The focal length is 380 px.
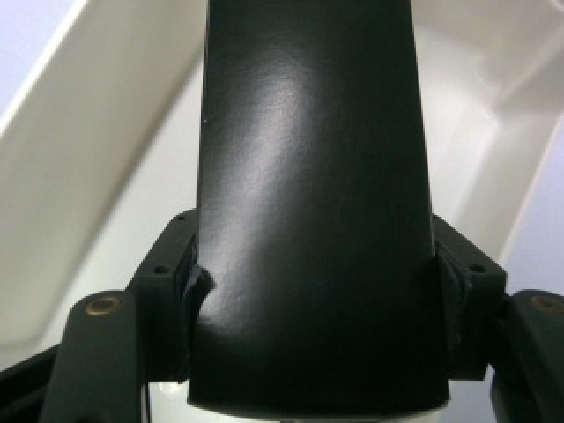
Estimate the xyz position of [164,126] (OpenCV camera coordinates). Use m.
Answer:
(-0.070, -0.051, 0.226)

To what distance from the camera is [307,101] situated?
8.9 centimetres

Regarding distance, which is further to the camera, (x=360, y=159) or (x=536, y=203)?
(x=536, y=203)

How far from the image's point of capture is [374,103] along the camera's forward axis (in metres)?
0.089

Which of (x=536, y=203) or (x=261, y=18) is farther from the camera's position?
(x=536, y=203)

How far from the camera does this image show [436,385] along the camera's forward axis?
0.075 m

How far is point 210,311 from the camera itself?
79mm

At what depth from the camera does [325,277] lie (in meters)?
0.080

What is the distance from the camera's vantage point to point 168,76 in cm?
21.9

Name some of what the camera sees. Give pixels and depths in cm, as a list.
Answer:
- white bin (34, 185): 16.8 cm
- black box (316, 203): 8.3 cm

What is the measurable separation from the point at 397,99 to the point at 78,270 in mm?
200

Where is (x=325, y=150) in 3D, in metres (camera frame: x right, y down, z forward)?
(0.009, -0.014, 0.086)

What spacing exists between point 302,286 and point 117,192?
17.3 centimetres

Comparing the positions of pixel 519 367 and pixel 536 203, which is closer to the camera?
pixel 519 367

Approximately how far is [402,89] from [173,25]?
0.161 m

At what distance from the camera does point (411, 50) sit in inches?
3.63

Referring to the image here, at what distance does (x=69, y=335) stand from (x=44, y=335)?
189 mm

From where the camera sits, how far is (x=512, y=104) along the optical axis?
203 mm
